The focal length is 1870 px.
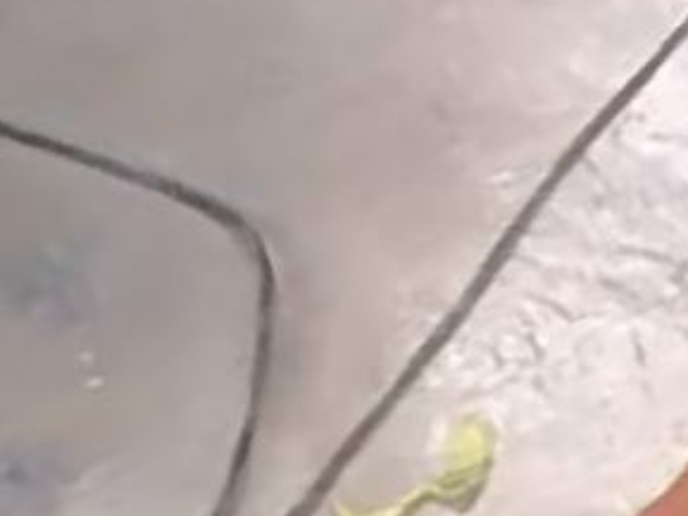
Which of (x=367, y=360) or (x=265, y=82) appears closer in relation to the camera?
(x=367, y=360)

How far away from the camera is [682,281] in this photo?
3.415 feet

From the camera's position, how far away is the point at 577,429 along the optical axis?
96.0 cm

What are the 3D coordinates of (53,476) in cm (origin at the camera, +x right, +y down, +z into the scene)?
(-14.4, 10.9, 96.5)

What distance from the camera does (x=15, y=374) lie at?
102.2cm

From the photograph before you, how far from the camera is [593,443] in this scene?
0.95 metres

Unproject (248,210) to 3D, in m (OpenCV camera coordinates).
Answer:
(-0.056, -0.028, 1.114)

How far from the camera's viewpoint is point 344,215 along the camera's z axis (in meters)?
1.11

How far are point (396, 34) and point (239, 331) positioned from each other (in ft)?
0.95

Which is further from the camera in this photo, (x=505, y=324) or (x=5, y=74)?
(x=5, y=74)

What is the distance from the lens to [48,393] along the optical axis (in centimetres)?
101.0

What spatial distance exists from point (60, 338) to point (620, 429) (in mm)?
309

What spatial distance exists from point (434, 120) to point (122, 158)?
192 mm

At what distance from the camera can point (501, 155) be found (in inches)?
44.69

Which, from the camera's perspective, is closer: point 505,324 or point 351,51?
point 505,324

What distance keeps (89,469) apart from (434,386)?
181 millimetres

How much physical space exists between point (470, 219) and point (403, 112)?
11.8 centimetres

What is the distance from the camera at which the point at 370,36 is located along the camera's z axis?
1.23 m

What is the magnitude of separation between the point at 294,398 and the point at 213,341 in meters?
0.06

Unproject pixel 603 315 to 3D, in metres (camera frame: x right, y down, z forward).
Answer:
(0.143, 0.032, 1.027)

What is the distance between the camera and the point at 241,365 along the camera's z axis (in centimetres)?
100.7
